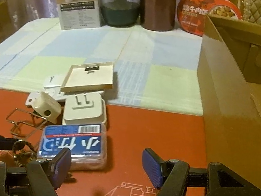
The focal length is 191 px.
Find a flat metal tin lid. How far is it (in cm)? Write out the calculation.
Pixel: (89, 79)
Opposite edges: (63, 80), (113, 76)
Size in the image = √((113 − 63)² + (80 − 76)²) = 50 px
Real size ≈ 8.8 cm
Distance from the camera = focal length × real size / size in the image = 191 × 8.8 / 50 = 33.6 cm
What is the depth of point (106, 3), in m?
0.517
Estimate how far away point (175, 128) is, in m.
0.264
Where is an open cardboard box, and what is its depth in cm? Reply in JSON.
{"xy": [247, 108], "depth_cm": 11.6}
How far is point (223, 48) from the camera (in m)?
0.177
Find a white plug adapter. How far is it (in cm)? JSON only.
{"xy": [84, 108], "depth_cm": 27.0}
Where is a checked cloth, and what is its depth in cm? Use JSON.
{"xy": [82, 49], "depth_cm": 46.2}
